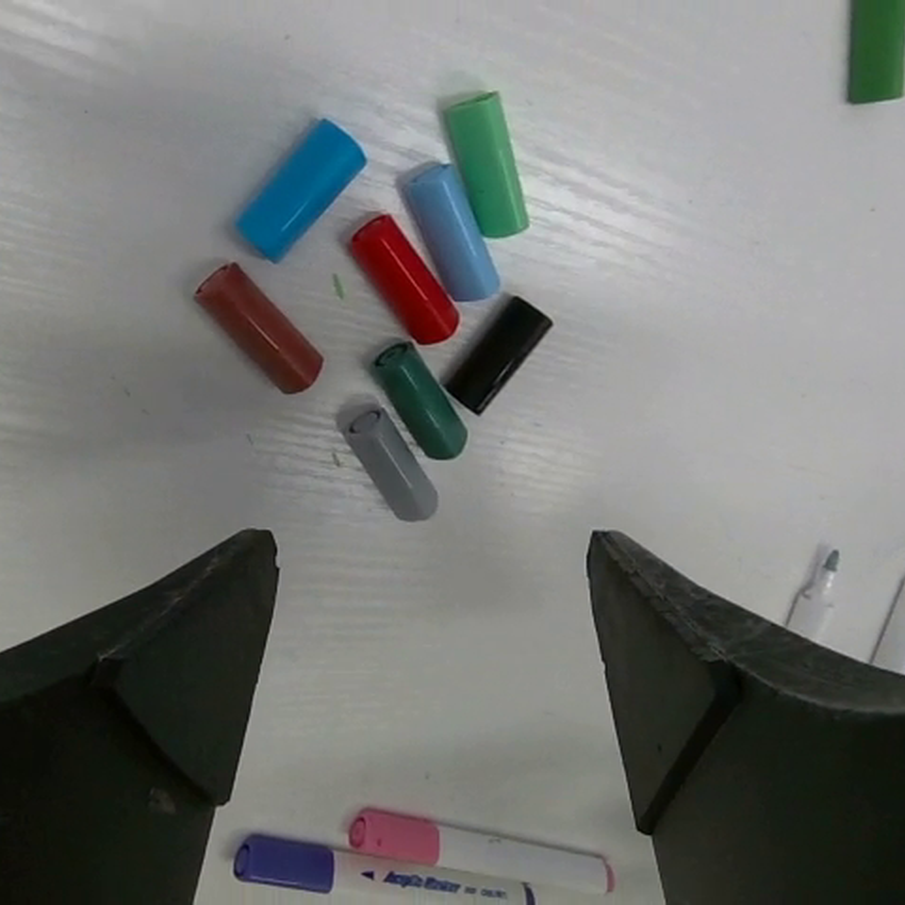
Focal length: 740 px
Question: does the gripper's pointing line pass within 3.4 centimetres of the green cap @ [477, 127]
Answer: no

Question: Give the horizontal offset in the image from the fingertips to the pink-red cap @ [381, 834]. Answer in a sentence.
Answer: The left/right gap between the gripper fingers and the pink-red cap @ [381, 834] measures 1.9 centimetres to the left.

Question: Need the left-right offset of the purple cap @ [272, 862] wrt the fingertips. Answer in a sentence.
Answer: The off-center distance of the purple cap @ [272, 862] from the gripper centerline is 5.1 centimetres to the left.

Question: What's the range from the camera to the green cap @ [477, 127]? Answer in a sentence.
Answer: The camera depth at the green cap @ [477, 127] is 16.0 centimetres.

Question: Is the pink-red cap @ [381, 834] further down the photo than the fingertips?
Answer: Yes.

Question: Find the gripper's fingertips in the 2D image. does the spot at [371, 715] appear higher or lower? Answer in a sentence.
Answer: The spot at [371, 715] is lower in the 2D image.

